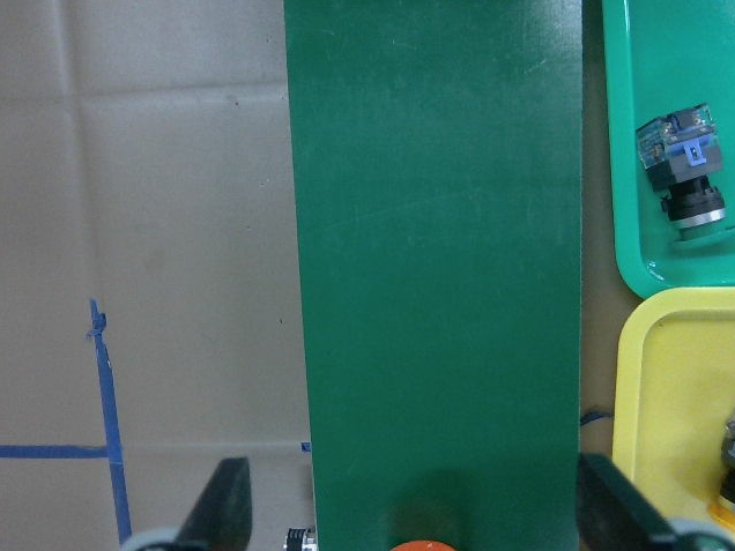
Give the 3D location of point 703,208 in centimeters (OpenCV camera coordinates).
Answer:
(19.4, -3.9, 30.4)

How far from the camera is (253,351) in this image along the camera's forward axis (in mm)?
374

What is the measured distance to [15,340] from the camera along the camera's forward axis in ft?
1.27

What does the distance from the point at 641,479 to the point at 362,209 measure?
0.27m

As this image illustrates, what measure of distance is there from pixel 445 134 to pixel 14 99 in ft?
0.98

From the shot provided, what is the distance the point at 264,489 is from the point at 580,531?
0.951 ft

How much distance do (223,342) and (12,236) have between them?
0.17 meters

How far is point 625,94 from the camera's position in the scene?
305 mm

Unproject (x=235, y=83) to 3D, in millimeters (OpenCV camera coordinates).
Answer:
(-86, -125, 348)

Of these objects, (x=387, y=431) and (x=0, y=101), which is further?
(x=0, y=101)

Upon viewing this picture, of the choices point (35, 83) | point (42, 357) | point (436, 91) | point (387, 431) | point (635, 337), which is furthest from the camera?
point (42, 357)

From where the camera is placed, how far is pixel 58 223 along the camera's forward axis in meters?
0.37

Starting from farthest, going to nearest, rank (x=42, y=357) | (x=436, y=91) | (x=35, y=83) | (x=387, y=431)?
(x=42, y=357) → (x=35, y=83) → (x=387, y=431) → (x=436, y=91)

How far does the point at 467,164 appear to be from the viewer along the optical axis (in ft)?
0.90

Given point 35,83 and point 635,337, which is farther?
point 35,83

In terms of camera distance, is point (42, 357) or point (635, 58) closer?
point (635, 58)

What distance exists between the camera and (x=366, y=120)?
274mm

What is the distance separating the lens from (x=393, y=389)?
0.963 feet

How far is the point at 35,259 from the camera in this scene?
37.7cm

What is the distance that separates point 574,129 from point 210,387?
0.942ft

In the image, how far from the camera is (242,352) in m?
0.38

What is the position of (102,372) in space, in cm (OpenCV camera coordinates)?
(-19.0, 7.0, 38.5)

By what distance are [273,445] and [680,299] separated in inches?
11.13
